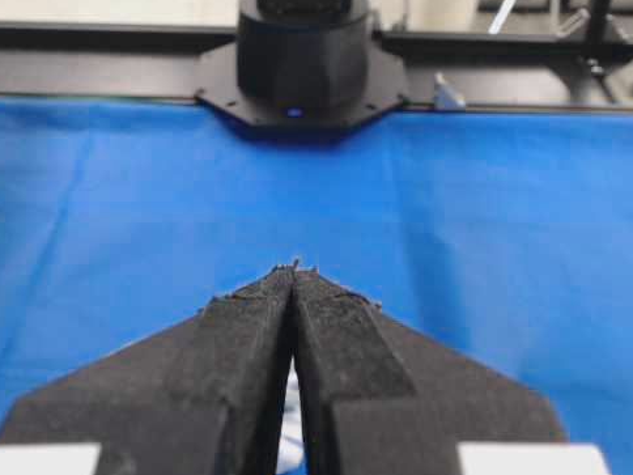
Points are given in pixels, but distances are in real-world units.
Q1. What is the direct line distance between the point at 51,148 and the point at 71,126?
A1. 4.0 centimeters

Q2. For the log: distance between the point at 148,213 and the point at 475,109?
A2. 35.3 centimeters

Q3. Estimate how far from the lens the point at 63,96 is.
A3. 81.4 centimeters

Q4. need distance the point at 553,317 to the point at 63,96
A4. 75.9 centimeters

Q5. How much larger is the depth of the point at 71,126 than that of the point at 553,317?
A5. 65.9 centimeters

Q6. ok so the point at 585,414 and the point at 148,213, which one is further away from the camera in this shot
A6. The point at 148,213

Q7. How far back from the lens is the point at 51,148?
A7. 75.6 centimeters

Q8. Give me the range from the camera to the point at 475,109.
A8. 83.7 centimeters

